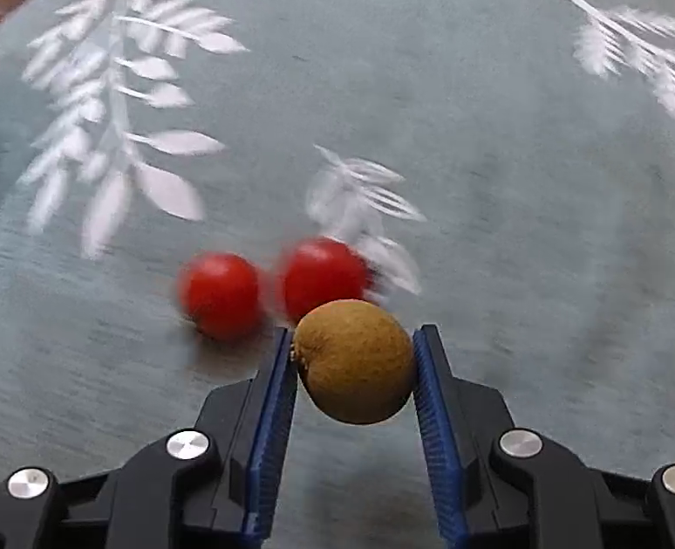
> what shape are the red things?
roughly round
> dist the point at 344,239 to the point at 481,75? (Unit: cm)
10.6 cm
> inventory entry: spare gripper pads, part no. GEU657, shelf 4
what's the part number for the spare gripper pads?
the part number is GEU657.
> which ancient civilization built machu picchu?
the inca
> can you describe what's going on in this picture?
a black gripper with blue pads is holding a small round brownish item above a grey-green surface with a white leaf pattern. two shiny red round things, maybe tomatoes, sit on the surface just beyond it. the background is a bit blurry.
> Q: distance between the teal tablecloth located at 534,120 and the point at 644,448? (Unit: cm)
13.6 cm
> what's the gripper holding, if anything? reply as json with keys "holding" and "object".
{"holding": true, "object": "small round yellowish-brown item, looks like a fruit"}
